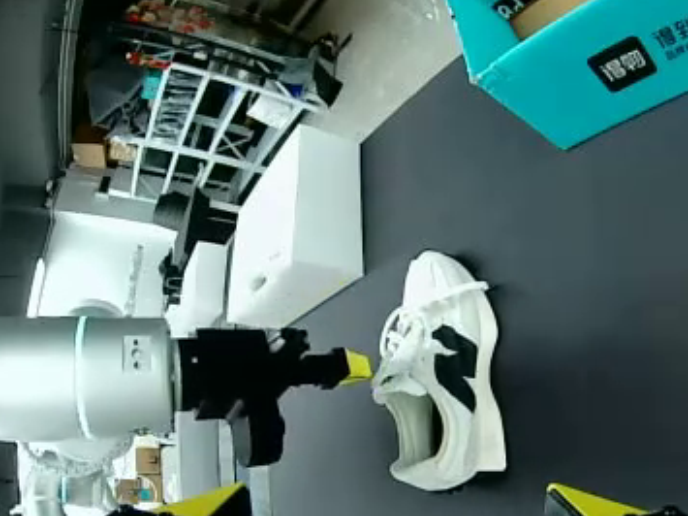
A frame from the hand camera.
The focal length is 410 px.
Which would the camera see as farther away: point 159,196 or point 406,76?
point 159,196
Which would the camera see as farther away: point 402,6 or point 254,322?
point 402,6
Which would the camera see as farther away: point 136,57 or point 274,74?
point 274,74
